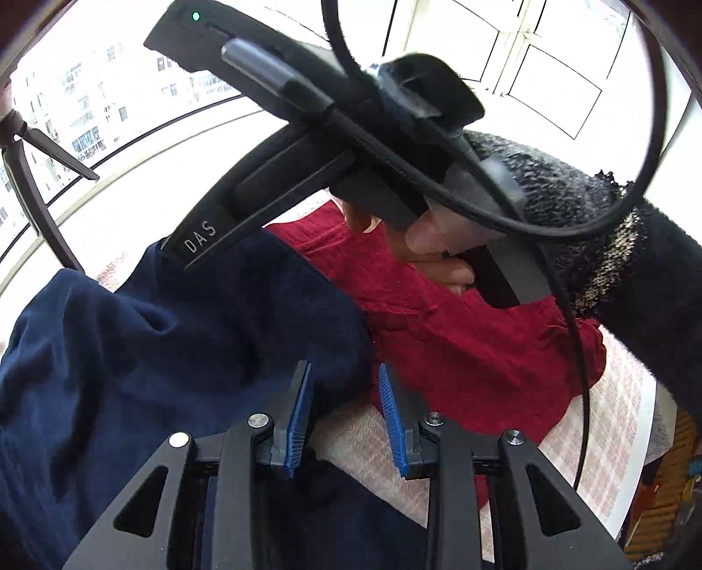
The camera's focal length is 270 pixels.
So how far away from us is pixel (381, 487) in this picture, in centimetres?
15.6 cm.

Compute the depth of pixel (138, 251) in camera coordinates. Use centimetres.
23.1 cm.

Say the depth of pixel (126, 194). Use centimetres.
26.3 cm.

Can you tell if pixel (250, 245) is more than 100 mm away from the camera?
Yes.

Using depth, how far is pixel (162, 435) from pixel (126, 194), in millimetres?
325 mm.

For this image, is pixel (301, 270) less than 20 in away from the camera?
Yes.

